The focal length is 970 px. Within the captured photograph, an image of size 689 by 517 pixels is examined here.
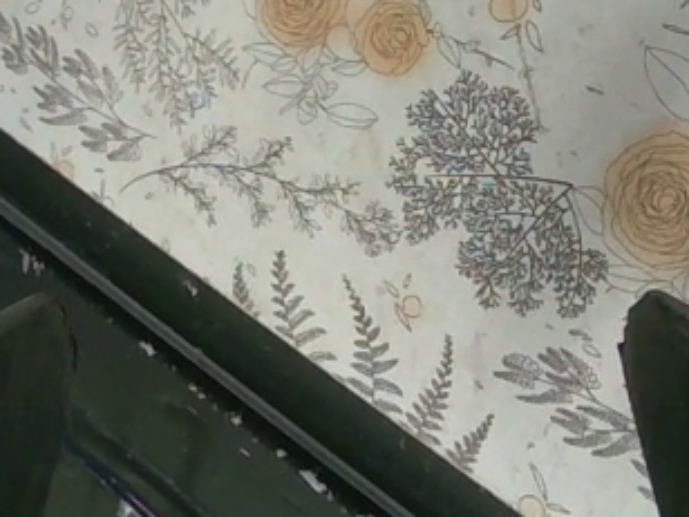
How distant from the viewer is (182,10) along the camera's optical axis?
36.9cm

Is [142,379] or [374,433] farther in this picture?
[142,379]

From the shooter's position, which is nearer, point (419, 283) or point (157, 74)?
point (419, 283)

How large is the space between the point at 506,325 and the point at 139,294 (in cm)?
16.4

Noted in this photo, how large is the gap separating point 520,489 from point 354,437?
65 millimetres

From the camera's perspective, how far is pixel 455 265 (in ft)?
1.02

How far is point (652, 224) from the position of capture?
276 millimetres

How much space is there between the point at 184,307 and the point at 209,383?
3.2cm

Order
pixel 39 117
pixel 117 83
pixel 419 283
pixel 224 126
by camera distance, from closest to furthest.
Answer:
pixel 419 283 → pixel 224 126 → pixel 117 83 → pixel 39 117

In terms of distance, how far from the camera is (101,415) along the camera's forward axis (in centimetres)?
40.5

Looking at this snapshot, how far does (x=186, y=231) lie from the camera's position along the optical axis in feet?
1.23

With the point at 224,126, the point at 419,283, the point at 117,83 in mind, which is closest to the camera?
the point at 419,283

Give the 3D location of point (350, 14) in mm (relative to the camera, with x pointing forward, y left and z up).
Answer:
(327, -2, 84)

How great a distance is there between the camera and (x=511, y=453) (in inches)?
12.05

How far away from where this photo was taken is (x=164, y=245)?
382 mm

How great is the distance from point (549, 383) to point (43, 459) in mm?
191

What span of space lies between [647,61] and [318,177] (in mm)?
119

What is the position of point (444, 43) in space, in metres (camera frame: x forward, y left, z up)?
(0.309, -0.032, 0.069)

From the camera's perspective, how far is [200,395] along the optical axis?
14.78 inches

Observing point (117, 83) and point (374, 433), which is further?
point (117, 83)

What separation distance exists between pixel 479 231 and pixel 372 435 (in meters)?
0.08

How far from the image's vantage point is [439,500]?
0.33 meters

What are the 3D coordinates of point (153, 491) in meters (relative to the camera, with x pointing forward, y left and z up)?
(0.391, 0.076, -0.092)
